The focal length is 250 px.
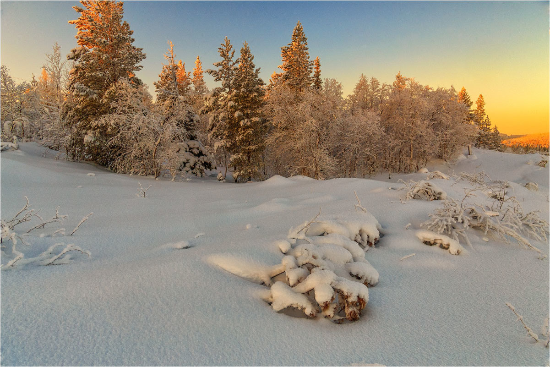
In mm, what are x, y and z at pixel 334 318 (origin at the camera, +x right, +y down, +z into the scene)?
(485, 1092, 2004)

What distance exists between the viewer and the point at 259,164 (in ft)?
67.9

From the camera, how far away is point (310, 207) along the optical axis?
17.0 feet

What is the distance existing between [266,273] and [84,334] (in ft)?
4.69

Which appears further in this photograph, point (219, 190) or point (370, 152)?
point (370, 152)

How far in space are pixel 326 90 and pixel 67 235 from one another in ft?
91.2

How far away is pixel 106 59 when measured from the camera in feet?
56.1

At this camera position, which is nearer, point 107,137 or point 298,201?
point 298,201

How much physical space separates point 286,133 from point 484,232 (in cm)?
1740

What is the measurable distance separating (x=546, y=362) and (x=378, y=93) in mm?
34152

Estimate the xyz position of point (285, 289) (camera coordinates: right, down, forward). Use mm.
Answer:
(88, 888, 2072)

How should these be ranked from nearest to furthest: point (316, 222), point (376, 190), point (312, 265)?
point (312, 265), point (316, 222), point (376, 190)

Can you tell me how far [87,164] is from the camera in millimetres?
16203

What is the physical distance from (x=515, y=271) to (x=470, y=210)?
52.7 inches

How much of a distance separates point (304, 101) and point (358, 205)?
54.3 ft

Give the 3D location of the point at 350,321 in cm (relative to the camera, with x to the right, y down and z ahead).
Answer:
(62, 113, 203)

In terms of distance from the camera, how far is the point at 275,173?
98.5 ft

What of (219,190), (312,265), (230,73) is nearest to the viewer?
(312,265)

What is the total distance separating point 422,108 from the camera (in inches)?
1045

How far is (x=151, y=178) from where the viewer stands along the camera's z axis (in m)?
15.0

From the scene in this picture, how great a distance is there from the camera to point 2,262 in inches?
90.1

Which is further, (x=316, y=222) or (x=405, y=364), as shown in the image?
(x=316, y=222)

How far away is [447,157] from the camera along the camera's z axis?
30.5 metres
